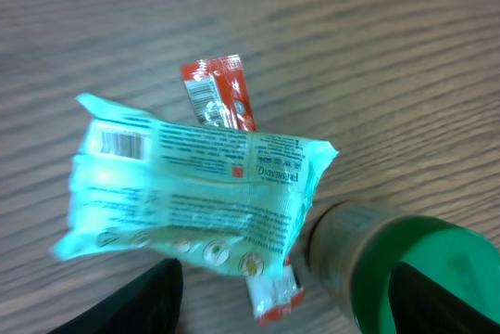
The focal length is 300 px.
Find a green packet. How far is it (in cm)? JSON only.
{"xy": [193, 191], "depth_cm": 14.5}
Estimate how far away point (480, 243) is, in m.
0.122
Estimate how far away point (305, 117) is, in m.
0.190
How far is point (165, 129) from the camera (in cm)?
14.3
